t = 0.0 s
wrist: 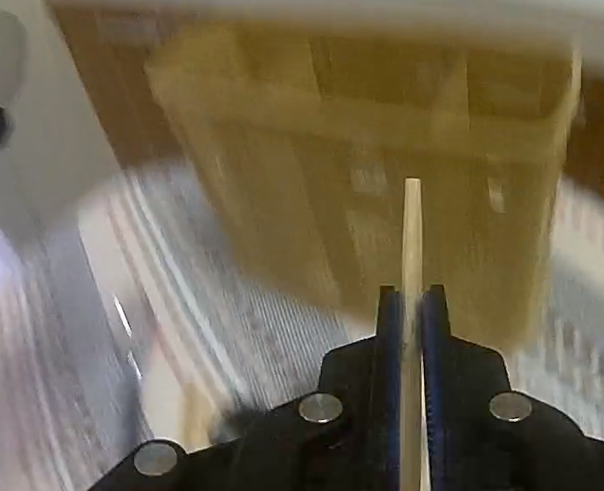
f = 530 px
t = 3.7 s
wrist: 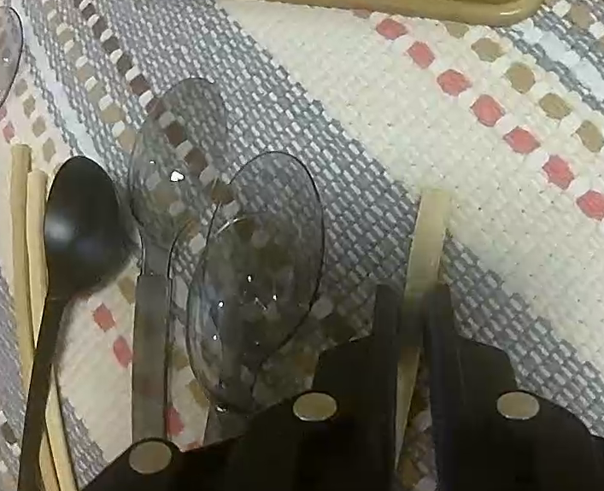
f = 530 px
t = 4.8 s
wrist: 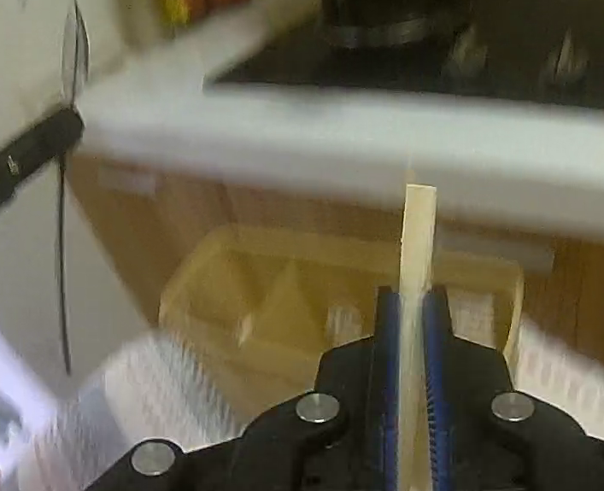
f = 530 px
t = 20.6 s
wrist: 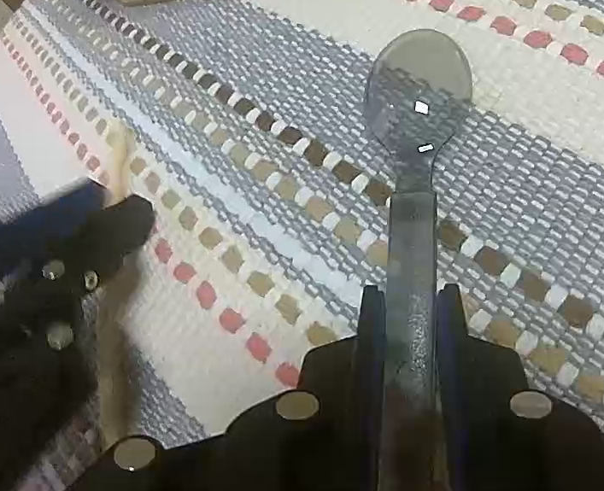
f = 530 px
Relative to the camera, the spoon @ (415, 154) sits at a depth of 148 mm.
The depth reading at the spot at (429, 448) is 118 mm.
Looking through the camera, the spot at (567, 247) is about 121 mm away.
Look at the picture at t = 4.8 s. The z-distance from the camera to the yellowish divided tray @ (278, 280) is 311 mm.
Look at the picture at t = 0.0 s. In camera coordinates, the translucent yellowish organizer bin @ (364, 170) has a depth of 197 mm.
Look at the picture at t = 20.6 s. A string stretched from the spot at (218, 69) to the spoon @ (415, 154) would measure 93 mm.
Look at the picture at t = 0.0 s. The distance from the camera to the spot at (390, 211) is 209 mm.
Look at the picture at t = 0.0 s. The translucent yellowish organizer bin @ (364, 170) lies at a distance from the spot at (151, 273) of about 211 mm.
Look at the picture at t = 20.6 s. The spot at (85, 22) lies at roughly 264 mm from the camera.
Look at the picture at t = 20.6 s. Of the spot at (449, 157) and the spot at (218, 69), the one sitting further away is the spot at (218, 69).
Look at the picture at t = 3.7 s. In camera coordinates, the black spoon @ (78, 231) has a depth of 148 mm.
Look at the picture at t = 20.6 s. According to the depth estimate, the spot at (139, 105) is 212 mm from the camera.
